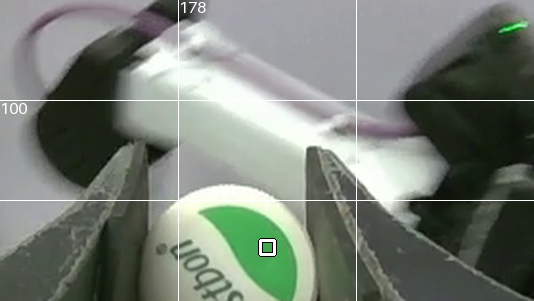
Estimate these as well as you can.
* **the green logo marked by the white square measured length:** 18 mm
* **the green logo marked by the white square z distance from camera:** 127 mm
